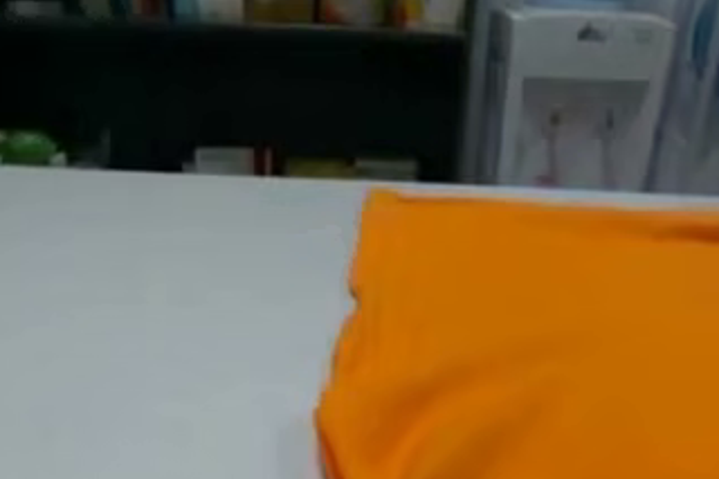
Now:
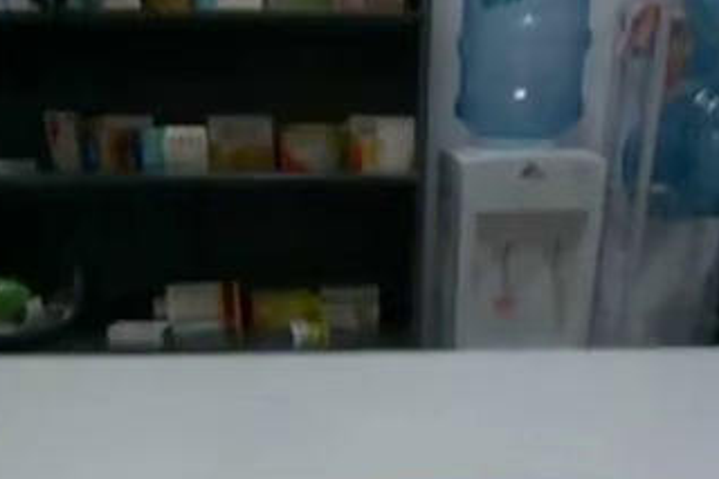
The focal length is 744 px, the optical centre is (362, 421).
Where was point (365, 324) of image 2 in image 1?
hidden
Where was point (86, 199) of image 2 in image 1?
[115, 49]
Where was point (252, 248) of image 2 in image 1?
[287, 112]
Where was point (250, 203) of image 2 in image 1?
[287, 62]
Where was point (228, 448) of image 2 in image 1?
[210, 254]
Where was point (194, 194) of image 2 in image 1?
[228, 49]
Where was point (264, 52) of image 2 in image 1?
out of view
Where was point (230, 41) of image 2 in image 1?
out of view
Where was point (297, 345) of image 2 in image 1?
hidden
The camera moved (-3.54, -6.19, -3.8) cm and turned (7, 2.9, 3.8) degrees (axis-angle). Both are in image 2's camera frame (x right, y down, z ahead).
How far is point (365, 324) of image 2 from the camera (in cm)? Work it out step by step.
In image 1: hidden, so can't triangulate
Estimated depth: about 180.4 cm
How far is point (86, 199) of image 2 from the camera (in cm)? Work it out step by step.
In image 1: (115, 49)
Lens distortion: small
Corrected for the turn = (115, 49) rotated by (-7, -2.9, -3.8) degrees = (65, 168)
Parallax in y = 168 - 199 = -31 px
Pixels from centre = 168 - 421 = -253 px
Depth = (focal length * move down - pixels from centre * move ahead) / parallax = (744 * (-6.19) - (-253) * (-3.8)) / (-31) = (-4605.36 - 961.4) / (-31) = -5566.76 / (-31) = 179.6 cm
